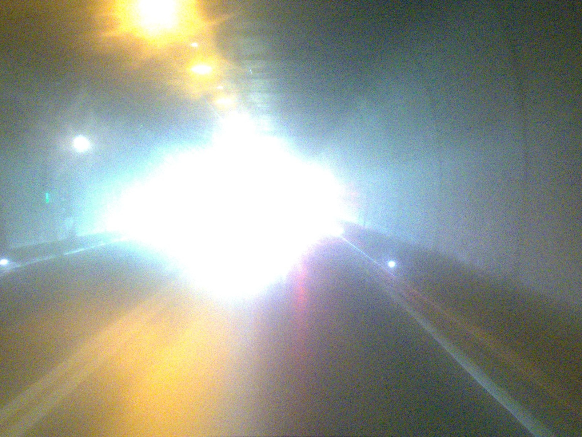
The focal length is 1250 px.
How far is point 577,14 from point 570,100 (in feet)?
3.92

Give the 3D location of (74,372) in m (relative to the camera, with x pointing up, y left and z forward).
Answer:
(-1.32, 1.87, 10.79)

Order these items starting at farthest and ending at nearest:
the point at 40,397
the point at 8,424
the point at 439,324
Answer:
1. the point at 439,324
2. the point at 40,397
3. the point at 8,424

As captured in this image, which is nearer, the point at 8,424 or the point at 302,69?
the point at 8,424

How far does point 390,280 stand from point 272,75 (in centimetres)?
1532

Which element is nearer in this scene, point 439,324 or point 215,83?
point 439,324

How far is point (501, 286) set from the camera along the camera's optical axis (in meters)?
18.4

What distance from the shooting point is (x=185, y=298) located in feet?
59.2

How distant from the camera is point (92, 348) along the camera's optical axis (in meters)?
12.0

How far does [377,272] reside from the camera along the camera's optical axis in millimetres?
24678

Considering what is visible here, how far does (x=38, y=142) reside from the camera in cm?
3337

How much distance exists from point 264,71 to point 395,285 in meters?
16.4

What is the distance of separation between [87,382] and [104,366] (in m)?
1.04

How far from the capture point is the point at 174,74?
3628 centimetres

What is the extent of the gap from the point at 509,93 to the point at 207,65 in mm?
14572

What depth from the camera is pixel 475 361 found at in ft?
37.8

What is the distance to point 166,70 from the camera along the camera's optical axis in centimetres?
3614

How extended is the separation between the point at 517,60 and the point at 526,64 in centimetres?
15

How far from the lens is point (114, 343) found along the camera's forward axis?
1233 centimetres

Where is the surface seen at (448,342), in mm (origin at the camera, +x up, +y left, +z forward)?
(-1282, -1636, 12962)

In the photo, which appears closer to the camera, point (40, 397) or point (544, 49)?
point (40, 397)

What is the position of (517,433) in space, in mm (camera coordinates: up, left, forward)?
(-1373, -1456, 8020)

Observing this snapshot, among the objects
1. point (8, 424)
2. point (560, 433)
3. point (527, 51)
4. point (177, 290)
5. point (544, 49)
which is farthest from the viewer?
point (177, 290)
